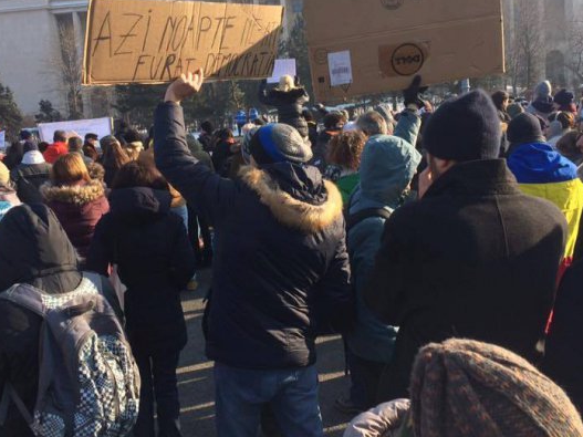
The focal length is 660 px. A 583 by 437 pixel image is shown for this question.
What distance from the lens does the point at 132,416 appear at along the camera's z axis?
2839mm

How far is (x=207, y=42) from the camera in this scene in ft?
11.5

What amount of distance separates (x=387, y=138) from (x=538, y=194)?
0.99 metres

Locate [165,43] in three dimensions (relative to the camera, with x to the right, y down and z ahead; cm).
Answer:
(-64, -89, 334)

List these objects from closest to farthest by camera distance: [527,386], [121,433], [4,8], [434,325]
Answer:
1. [527,386]
2. [434,325]
3. [121,433]
4. [4,8]

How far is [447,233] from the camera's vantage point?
7.22ft

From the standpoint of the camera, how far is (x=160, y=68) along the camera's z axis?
10.9 ft

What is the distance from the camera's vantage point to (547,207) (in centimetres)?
239

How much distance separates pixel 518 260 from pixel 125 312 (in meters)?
2.52

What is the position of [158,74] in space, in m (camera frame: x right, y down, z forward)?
(-0.67, -0.73, 3.30)

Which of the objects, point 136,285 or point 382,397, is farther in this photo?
point 136,285

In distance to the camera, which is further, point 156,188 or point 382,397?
point 156,188

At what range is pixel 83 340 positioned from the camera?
8.73 ft

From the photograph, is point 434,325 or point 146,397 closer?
point 434,325

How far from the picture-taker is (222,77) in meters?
3.66

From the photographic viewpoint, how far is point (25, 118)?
161 ft

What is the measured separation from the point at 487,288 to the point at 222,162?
744cm

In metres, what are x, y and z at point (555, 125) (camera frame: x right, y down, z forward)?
(3.08, -1.08, 7.81)

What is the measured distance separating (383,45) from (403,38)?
0.13 meters

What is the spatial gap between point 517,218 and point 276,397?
4.47 feet

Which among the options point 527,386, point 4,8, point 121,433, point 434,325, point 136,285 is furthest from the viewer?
point 4,8

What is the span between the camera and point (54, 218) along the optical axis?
295 cm

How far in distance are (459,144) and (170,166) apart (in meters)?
1.23
